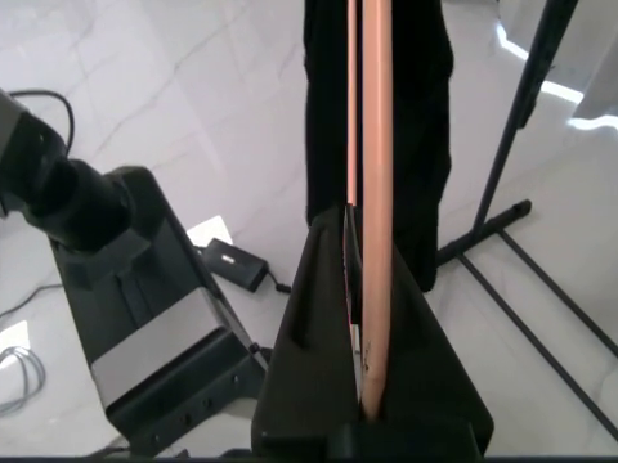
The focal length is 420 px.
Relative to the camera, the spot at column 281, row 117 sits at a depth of 151 cm.
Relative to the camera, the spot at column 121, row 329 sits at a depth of 43 cm.
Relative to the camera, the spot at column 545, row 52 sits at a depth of 68 cm.
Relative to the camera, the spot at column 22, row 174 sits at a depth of 35 cm.
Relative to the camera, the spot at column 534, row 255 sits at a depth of 114 cm.
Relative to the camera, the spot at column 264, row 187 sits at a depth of 138 cm.
